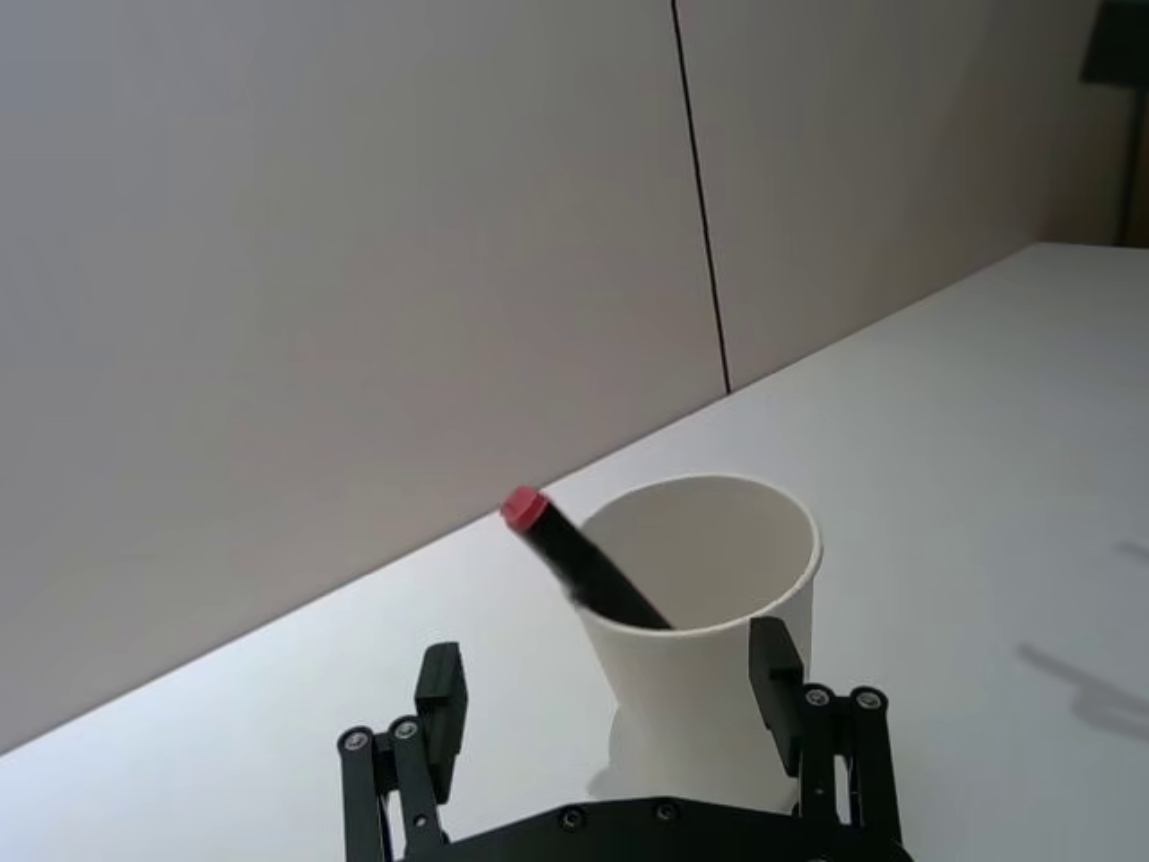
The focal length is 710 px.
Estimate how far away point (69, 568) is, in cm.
36.1
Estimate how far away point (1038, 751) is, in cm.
26.0
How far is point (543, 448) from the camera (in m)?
0.495
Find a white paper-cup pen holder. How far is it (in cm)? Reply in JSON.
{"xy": [704, 595], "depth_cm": 28.1}
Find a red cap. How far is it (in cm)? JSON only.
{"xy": [525, 509], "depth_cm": 21.0}
